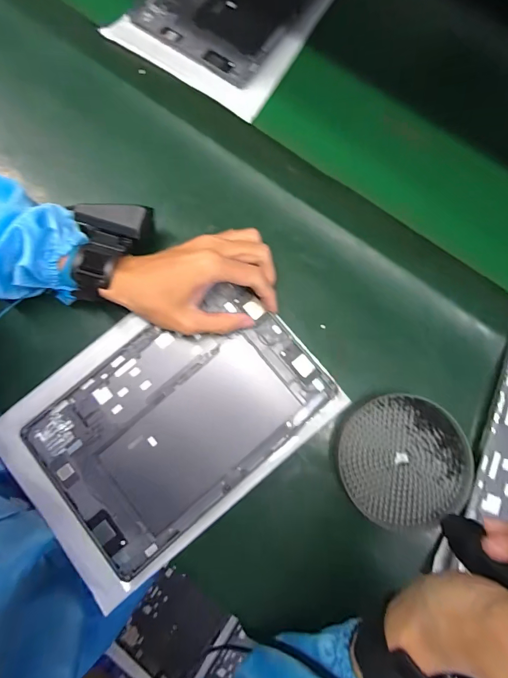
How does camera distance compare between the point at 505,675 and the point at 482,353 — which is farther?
the point at 482,353

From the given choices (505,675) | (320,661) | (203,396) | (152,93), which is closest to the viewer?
(505,675)

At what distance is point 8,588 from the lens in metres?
0.276

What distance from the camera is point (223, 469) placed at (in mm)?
353

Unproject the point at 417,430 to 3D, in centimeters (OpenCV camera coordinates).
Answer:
(14.8, 8.2, 35.8)

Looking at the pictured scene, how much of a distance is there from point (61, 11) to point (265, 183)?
33.2 centimetres

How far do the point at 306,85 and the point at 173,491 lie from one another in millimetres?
449

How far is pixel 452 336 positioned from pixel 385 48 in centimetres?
36.4

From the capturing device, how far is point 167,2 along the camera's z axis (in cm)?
41.5

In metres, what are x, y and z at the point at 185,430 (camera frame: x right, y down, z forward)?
(-0.066, 0.084, 0.357)

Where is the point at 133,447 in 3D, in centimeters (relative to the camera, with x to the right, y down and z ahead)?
(-11.5, 10.0, 35.4)

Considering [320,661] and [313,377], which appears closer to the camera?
[320,661]

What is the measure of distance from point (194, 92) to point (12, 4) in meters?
0.261

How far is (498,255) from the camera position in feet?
1.270

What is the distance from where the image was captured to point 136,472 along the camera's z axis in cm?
35.3

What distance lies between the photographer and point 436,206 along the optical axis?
1.329 ft

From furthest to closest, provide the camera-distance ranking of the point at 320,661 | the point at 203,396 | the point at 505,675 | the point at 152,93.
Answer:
the point at 152,93 → the point at 203,396 → the point at 320,661 → the point at 505,675

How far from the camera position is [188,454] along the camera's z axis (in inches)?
13.95

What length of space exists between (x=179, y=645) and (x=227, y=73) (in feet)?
3.243

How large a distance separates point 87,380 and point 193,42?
397mm

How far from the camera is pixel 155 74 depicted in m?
0.396

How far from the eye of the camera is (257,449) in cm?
35.4
